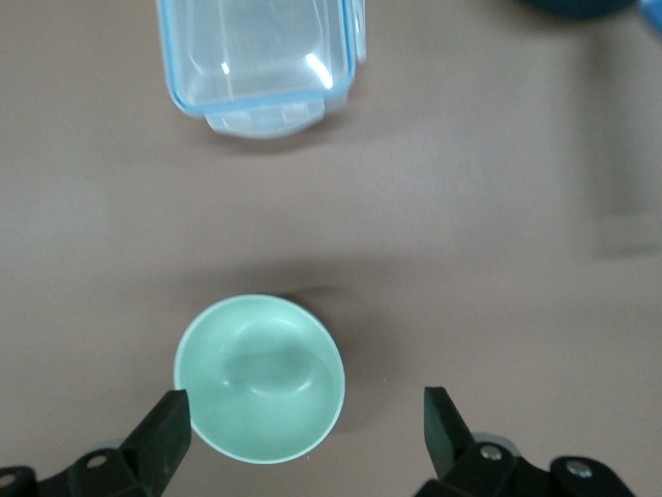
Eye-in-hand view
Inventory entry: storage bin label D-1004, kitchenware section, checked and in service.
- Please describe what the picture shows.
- The picture shows a downward view of a plain greyish-beige surface with a pale green bowl near two black gripper fingers, a clear plastic container with a light blue rim at the top, and partly visible dark and blue items in the upper right corner.
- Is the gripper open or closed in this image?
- The gripper is open.
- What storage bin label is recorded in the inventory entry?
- The recorded storage bin label is D-1004.
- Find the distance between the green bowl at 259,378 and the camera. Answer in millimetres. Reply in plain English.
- Estimated at 352 mm.
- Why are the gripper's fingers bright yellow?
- They are black, not yellow.
